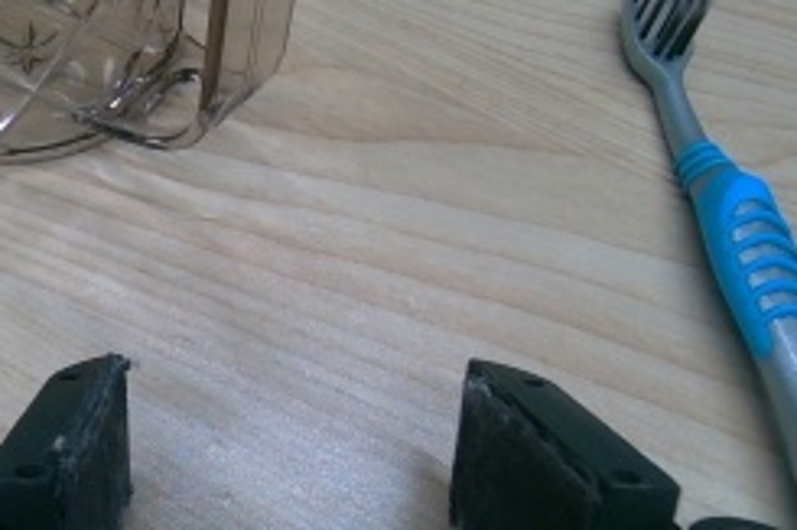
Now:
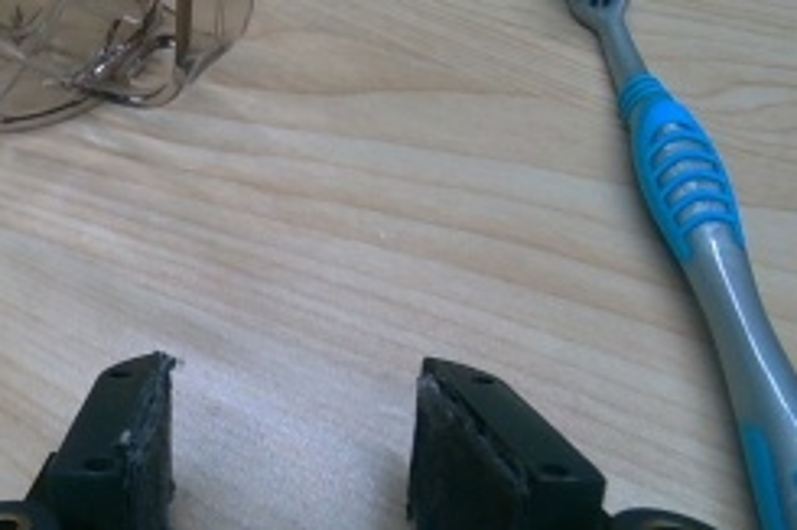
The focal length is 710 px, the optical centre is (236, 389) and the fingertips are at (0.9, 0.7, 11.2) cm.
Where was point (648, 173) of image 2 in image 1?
[724, 256]
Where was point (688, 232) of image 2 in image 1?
[766, 325]
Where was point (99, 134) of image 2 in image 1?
[110, 172]
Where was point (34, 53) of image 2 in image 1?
[46, 80]
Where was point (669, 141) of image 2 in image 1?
[746, 221]
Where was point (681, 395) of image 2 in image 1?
[731, 505]
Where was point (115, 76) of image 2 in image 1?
[131, 111]
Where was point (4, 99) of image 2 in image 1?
[11, 128]
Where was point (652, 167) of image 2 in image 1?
[728, 248]
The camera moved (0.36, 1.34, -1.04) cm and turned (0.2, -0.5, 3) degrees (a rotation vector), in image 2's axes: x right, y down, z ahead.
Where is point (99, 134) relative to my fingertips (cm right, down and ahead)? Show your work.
Same point in image 1: (110, 172)
Lens distortion: small
Corrected for the turn = (110, 172) rotated by (-0.2, 0.5, -3) degrees = (105, 182)
Shift in y = 182 − 134 = 48 px
Pixels from centre = 182 − 389 = -207 px
Depth = (focal length × move down − pixels from centre × move ahead) ÷ shift = (710 × 1.34 − (-207) × (-1.04)) ÷ 48 = (951.4 − 215.28) ÷ 48 = 736.12 ÷ 48 = 15.3 cm
Right of the camera = (x − centre x) × depth ÷ focal length = (99 − 236) × 15.3 ÷ 710 = -3.0 cm
Down from the camera = (y − centre y) × depth ÷ focal length = (134 − 389) × 15.3 ÷ 710 = -5.5 cm
From the fingertips = (right, down, depth) − fingertips = (-3.0, -5.5, 15.3) − (0.9, 0.7, 11.2) = (-3.9, -6.2, 4.1) cm
Would closing now pinch that exact spot? no
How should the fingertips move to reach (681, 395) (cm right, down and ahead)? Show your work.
Same point in image 1: (731, 505)
Lens distortion: small
Corrected for the turn = (731, 505) rotated by (-0.2, 0.5, -3) degrees = (746, 482)
Shift in y = 482 − 395 = 87 px
Pixels from centre = 482 − 389 = 93 px
Depth = (focal length × move down − pixels from centre × move ahead) ÷ shift = (710 × 1.34 − 93 × (-1.04)) ÷ 87 = (951.4 − (-96.72)) ÷ 87 = 1048.12 ÷ 87 = 12.0 cm
Right of the camera = (x − centre x) × depth ÷ focal length = (681 − 236) × 12.0 ÷ 710 = 7.5 cm
Down from the camera = (y − centre y) × depth ÷ focal length = (395 − 389) × 12.0 ÷ 710 = 0.1 cm
From the fingertips = (right, down, depth) − fingertips = (7.5, 0.1, 12.0) − (0.9, 0.7, 11.2) = (6.6, -0.6, 0.8) cm
Would closing now pinch that exact spot? no
